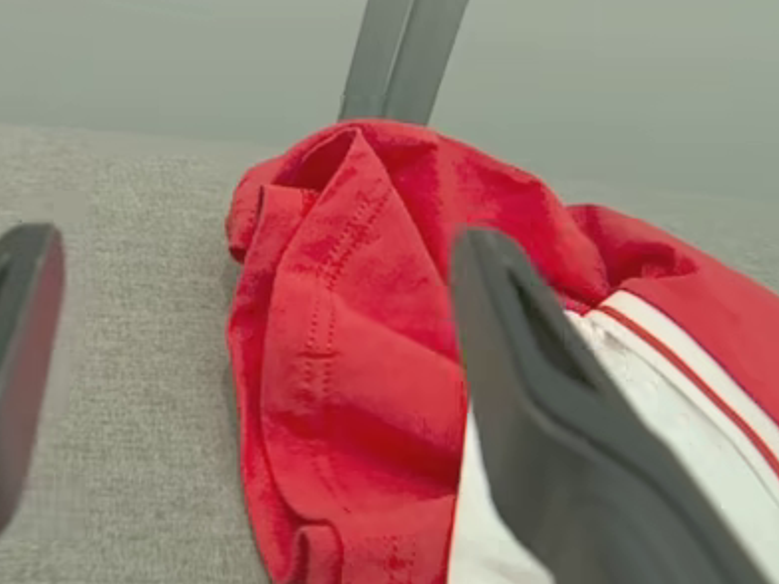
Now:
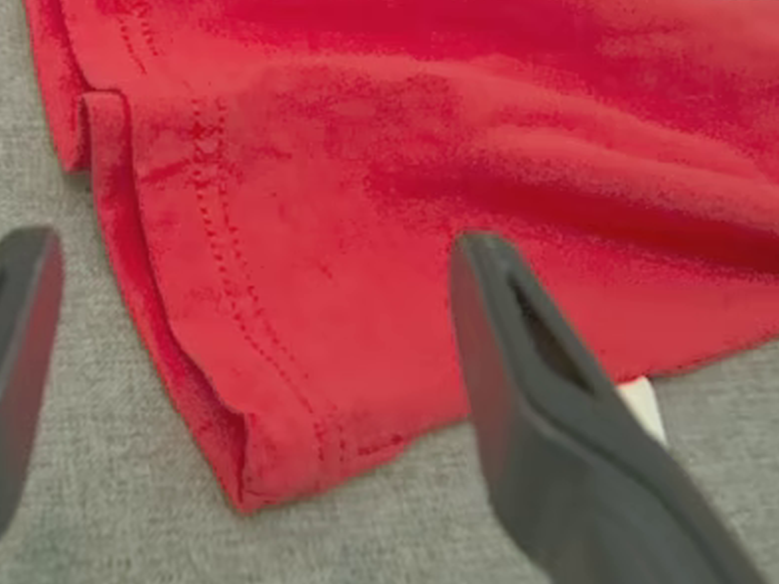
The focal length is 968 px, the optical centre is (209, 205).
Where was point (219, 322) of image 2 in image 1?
out of view
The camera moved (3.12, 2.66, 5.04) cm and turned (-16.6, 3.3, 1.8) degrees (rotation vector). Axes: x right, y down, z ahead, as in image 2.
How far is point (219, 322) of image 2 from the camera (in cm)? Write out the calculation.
In image 1: out of view, so can't triangulate
Depth by eye ≈ 16.9 cm
